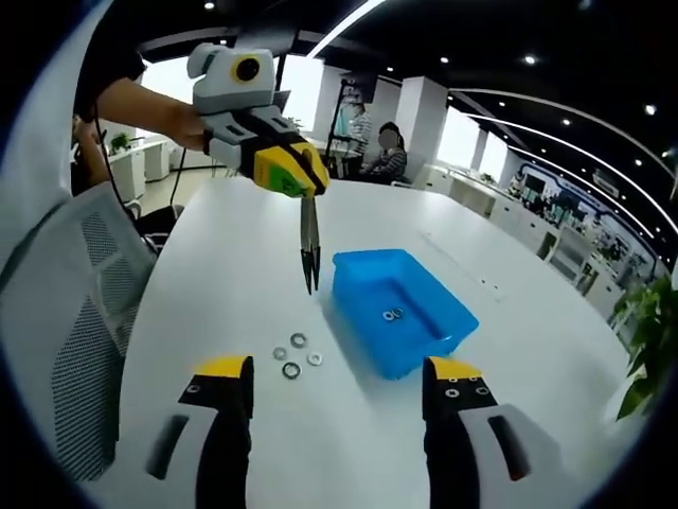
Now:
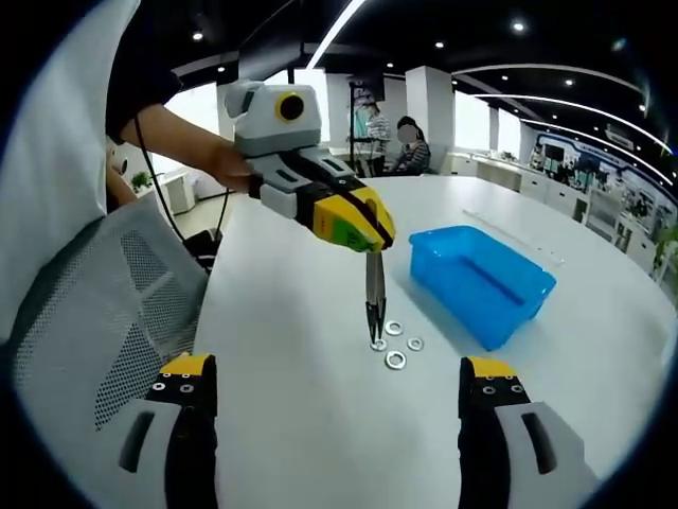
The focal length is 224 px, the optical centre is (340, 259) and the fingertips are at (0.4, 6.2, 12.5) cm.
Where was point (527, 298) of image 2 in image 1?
[449, 332]
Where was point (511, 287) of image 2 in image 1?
[435, 319]
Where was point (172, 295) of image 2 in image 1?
[119, 275]
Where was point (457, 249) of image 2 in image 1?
[386, 272]
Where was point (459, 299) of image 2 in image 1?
[371, 325]
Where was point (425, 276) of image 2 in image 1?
[344, 296]
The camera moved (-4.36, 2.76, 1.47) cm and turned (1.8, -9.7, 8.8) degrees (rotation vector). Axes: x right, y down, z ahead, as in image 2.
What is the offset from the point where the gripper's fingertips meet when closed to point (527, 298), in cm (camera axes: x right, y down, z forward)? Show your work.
Match in image 1: (449, 332)
Lens distortion: too large to triangulate
Depth by eye ≈ 20.2 cm
Right of the camera ≈ 23.1 cm
Down from the camera ≈ 4.9 cm
Offset = (right, down, depth) − fingertips = (23.1, 4.9, 20.2) − (0.4, 6.2, 12.5) = (22.7, -1.3, 7.7) cm
Between the fingers? no
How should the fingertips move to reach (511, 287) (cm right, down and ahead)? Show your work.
Match in image 1: (435, 319)
Lens distortion: too large to triangulate
Depth by eye ≈ 22.8 cm
Right of the camera ≈ 22.3 cm
Down from the camera ≈ 3.7 cm
Offset = (right, down, depth) − fingertips = (22.3, 3.7, 22.8) − (0.4, 6.2, 12.5) = (21.9, -2.5, 10.3) cm
Between the fingers? no
